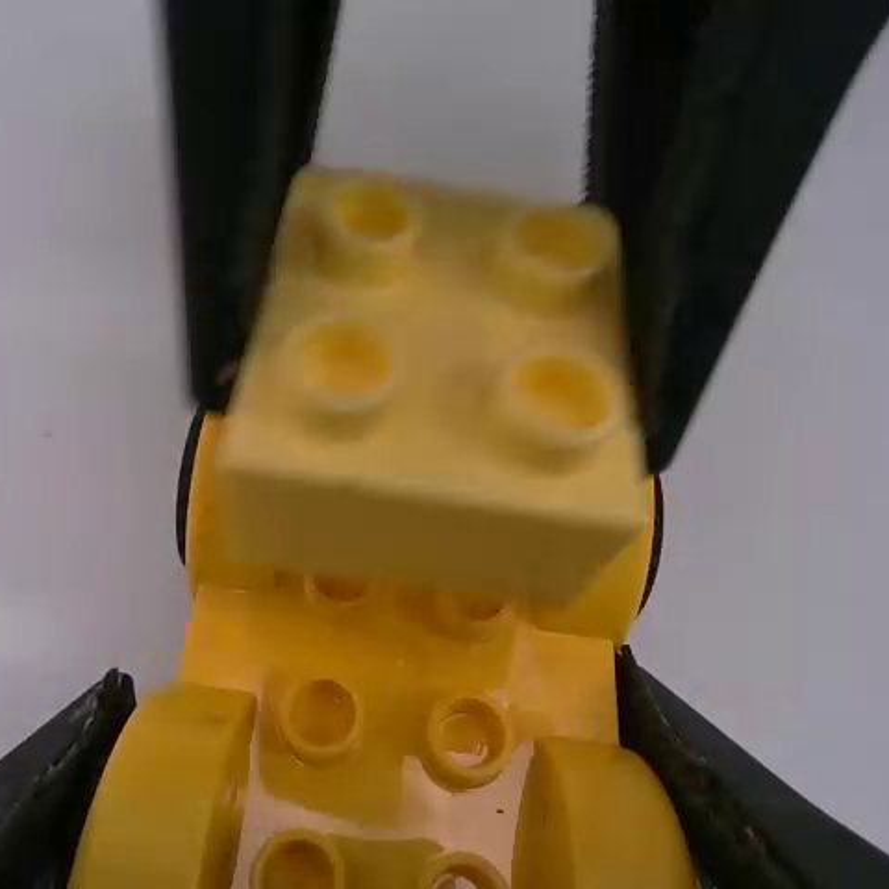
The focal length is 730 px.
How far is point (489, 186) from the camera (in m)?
0.162
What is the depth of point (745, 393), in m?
0.134
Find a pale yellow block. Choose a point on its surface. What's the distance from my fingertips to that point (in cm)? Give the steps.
Where the fingertips would meet: pixel (353, 714), depth ~ 9.5 cm
Pale yellow block: pixel (434, 369), depth ~ 6.2 cm
Ahead = object depth - fingertip depth = 6.2 - 9.5 = -3.3 cm
Right of the fingertips ~ 0.7 cm
Down from the fingertips ~ -4.2 cm
Total distance = sqrt(ahead**2 + right**2 + down**2) = sqrt((-3.3)**2 + 0.7**2 + (-4.2)**2) = 5.4 cm
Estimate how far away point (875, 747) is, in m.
0.102
